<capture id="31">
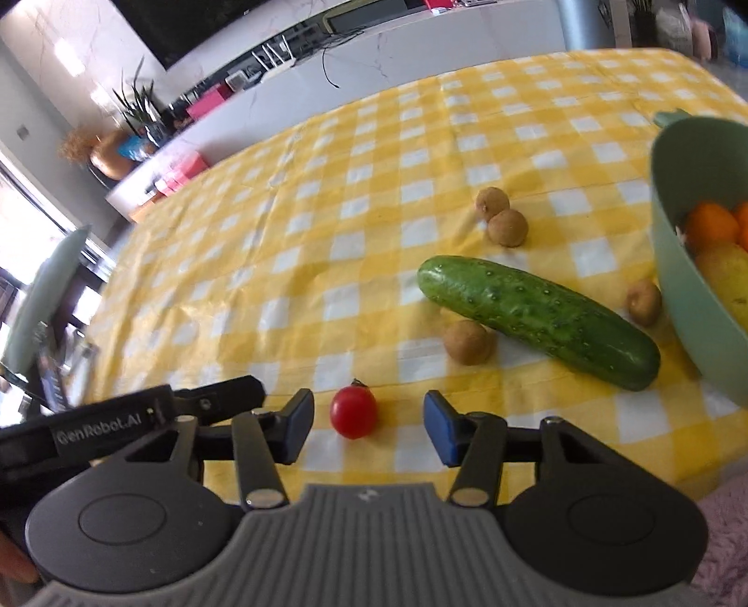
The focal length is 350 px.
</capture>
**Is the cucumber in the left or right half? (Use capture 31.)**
right

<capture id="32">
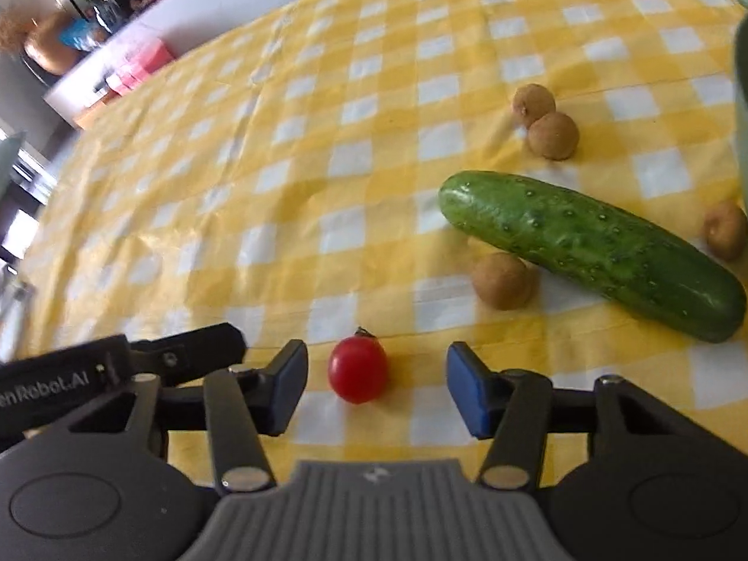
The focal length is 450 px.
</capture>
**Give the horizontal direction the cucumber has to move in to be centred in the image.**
left

